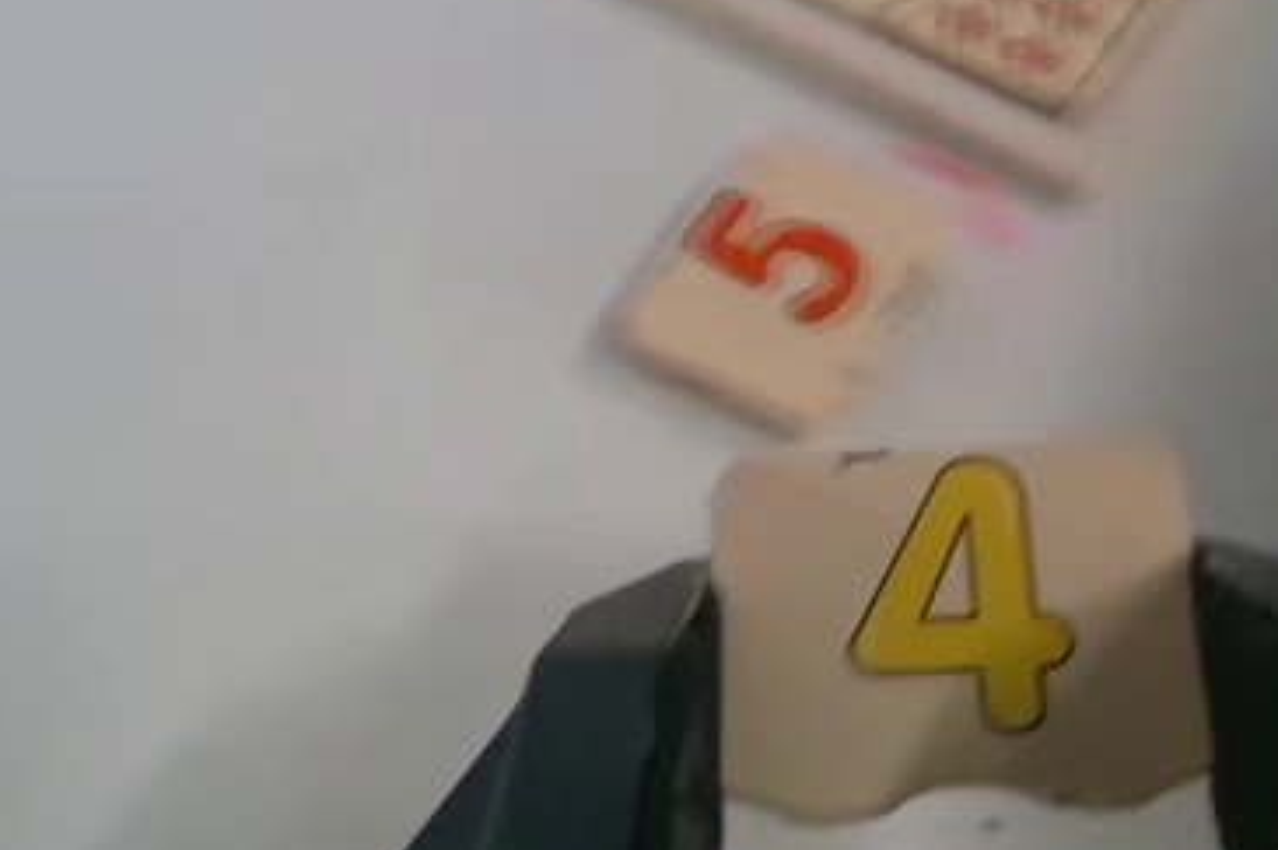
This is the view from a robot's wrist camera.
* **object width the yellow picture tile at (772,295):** 2.8 cm
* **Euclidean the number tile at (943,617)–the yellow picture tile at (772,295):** 7.4 cm
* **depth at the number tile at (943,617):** 9.5 cm
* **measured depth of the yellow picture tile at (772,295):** 16.2 cm
